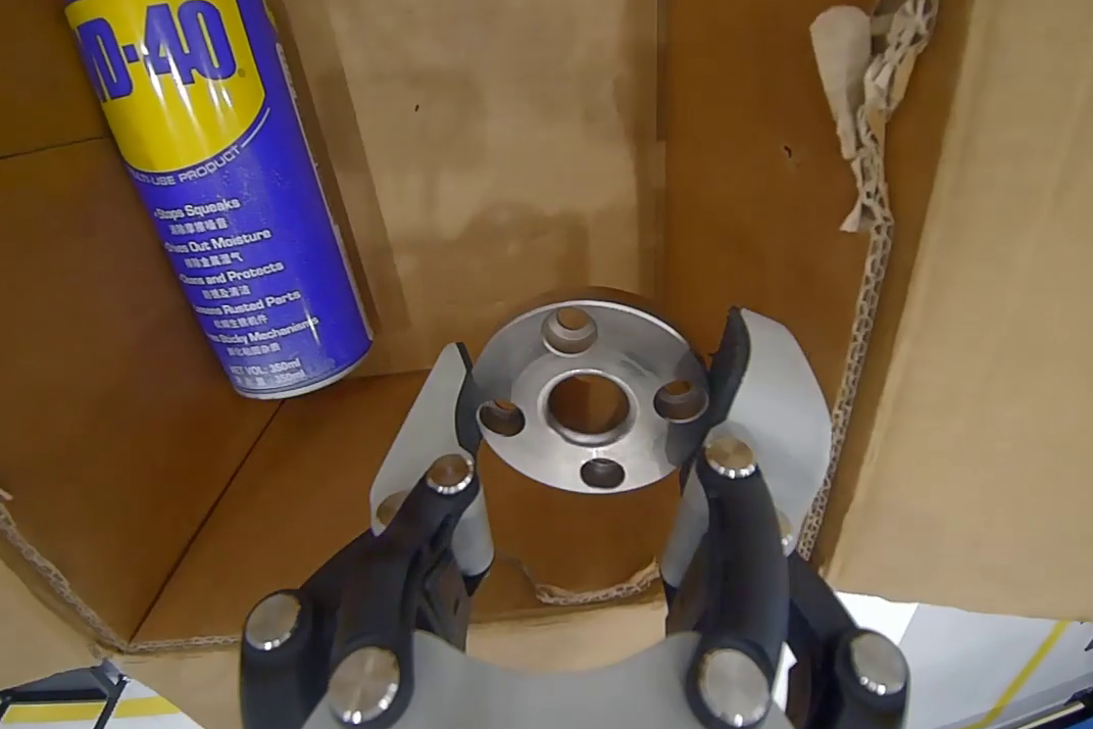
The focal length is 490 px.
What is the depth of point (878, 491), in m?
0.131
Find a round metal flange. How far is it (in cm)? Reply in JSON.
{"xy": [626, 351], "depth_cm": 11.6}
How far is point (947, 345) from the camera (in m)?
0.107
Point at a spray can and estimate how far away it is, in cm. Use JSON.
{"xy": [172, 26], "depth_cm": 14.5}
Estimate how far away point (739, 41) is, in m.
0.149
